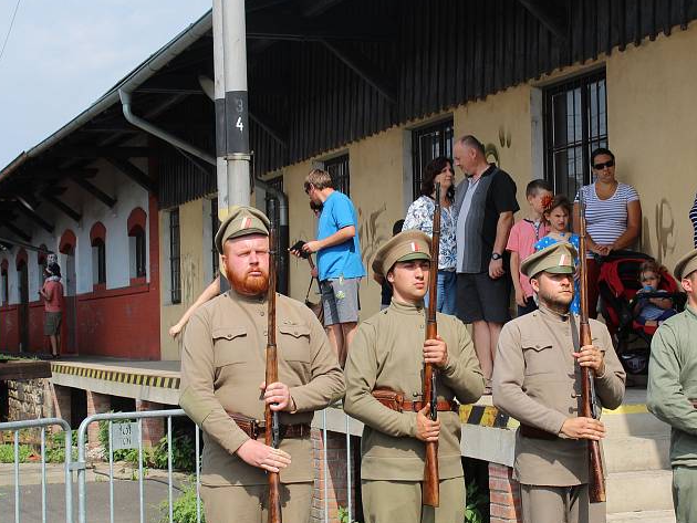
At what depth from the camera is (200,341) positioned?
5171mm

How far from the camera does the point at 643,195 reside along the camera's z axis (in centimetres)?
1036

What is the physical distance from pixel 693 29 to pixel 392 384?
540 cm

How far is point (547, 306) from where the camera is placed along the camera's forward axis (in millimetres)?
5735

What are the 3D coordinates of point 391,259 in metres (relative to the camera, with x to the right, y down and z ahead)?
(0.19, -0.01, 5.62)

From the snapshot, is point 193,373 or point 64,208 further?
point 64,208

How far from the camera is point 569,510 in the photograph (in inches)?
219

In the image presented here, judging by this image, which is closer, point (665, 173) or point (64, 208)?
point (665, 173)

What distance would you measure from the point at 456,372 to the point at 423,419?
0.27m

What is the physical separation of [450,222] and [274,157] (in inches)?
354

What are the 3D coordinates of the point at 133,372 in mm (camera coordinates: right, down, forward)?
(-2782, 1431, 16502)

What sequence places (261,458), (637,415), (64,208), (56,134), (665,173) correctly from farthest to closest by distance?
(64,208)
(56,134)
(665,173)
(637,415)
(261,458)

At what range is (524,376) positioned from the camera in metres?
5.68

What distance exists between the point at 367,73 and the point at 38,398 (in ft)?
35.1

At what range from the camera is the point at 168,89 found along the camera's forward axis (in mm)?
15545

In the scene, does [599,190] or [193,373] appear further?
[599,190]

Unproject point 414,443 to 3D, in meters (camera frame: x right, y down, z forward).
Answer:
(0.28, 0.78, 5.45)

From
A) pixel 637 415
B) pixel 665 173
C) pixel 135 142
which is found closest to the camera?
pixel 637 415

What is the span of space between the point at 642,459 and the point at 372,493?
2578 millimetres

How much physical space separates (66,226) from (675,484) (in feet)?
85.4

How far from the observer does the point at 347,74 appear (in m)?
15.7

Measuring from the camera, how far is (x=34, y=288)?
34.8 m

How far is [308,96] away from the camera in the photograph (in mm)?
16953
